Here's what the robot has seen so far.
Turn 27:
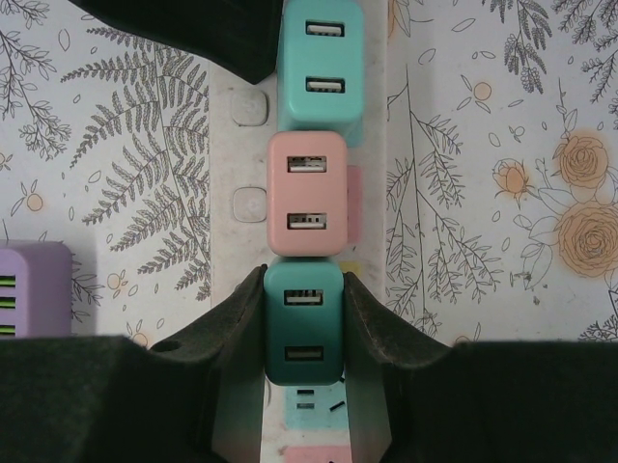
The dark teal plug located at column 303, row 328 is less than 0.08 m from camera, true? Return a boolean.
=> False
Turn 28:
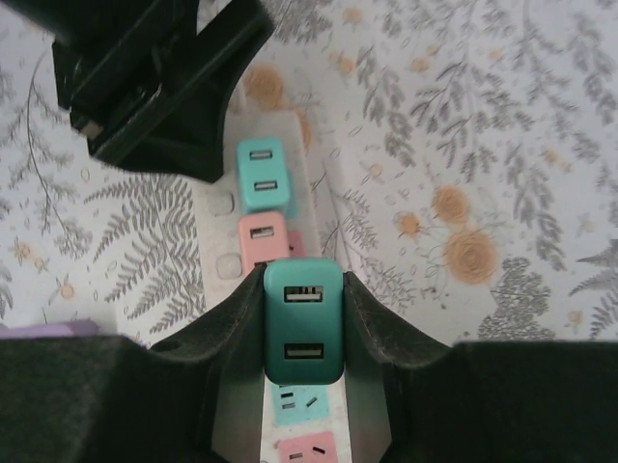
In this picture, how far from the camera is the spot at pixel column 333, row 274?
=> 0.121 m.
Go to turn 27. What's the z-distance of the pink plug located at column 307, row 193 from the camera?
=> 0.119 m.
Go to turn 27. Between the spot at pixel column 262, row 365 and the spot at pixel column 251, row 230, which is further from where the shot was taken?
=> The spot at pixel column 251, row 230 is deeper.
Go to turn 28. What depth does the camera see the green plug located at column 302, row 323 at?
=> 0.120 m.
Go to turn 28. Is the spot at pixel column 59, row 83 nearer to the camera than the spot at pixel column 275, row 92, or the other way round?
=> The spot at pixel column 59, row 83 sits closer.
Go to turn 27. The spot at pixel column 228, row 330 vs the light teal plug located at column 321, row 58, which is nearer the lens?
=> The spot at pixel column 228, row 330.
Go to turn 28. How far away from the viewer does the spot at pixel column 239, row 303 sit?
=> Its depth is about 0.105 m.
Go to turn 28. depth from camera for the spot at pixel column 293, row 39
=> That's 0.306 m.
